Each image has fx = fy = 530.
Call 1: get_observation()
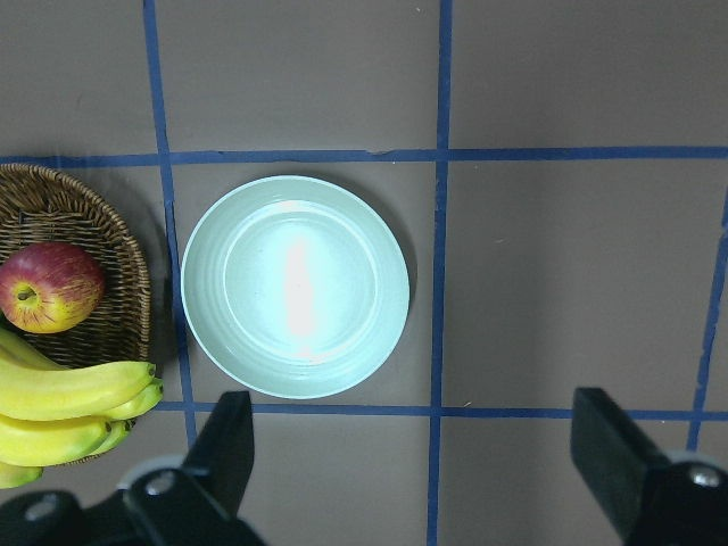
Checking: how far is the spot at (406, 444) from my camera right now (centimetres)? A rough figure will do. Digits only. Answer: 51
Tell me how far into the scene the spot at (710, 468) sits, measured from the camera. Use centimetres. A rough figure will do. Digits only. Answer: 10
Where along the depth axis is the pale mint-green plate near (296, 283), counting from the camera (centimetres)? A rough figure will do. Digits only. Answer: 47
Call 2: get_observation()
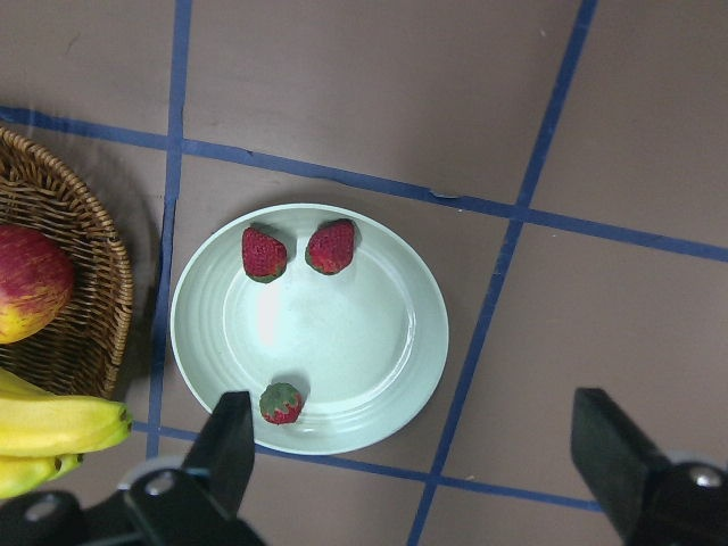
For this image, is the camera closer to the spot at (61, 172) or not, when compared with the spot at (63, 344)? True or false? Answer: true
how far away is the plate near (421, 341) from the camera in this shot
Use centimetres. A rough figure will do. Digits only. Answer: 39
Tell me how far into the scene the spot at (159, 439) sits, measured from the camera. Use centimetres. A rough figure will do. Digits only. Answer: 44
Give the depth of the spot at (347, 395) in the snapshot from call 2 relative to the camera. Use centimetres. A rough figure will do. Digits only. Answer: 41
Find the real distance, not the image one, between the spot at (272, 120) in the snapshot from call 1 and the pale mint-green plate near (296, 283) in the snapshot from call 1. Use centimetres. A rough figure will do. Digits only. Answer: 14
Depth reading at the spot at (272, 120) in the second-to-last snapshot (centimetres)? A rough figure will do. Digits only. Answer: 45
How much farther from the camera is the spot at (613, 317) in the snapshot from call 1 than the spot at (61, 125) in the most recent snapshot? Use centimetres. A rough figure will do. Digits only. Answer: 12
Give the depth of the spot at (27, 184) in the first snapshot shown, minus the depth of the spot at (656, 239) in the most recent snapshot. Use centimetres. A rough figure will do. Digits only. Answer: 8
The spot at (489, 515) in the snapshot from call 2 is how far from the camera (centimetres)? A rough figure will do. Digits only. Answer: 46
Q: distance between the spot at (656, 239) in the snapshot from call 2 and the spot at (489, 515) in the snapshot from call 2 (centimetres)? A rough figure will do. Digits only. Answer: 27
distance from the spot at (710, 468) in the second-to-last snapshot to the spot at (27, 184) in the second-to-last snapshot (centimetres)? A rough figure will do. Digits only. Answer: 51
